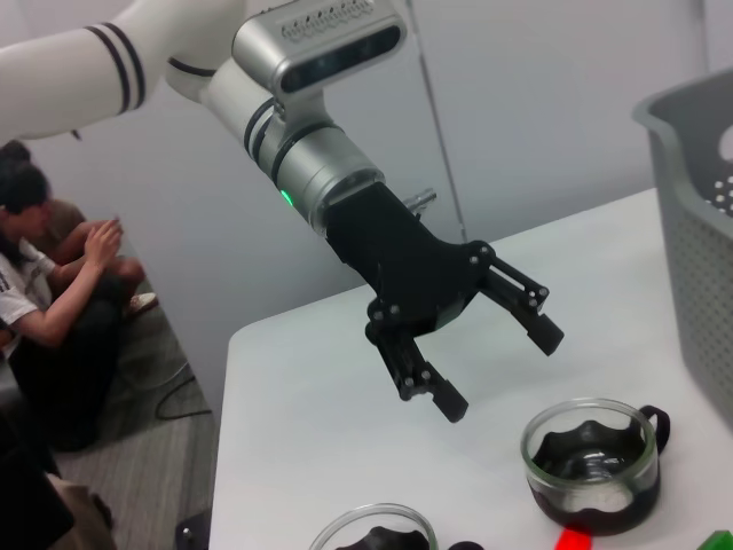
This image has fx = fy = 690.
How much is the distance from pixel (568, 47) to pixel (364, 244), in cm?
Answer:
46.7
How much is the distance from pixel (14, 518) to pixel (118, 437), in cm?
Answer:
132.4
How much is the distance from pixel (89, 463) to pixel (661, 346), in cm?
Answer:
187.4
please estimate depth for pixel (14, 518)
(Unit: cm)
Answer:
82.4
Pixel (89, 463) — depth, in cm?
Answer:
201.8
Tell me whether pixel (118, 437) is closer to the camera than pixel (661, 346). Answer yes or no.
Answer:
No.
